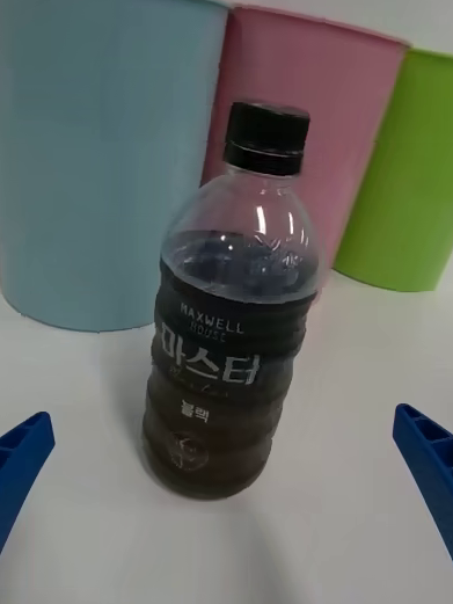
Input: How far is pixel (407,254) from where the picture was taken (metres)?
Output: Around 0.467 m
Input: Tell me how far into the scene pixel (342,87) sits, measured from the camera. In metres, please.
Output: Around 0.318 m
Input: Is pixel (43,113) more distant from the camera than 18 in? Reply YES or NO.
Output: NO
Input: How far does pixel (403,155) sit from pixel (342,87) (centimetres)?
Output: Around 13.5 cm
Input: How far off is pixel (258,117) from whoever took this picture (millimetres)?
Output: Around 154 mm
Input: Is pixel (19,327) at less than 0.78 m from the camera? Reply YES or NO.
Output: YES
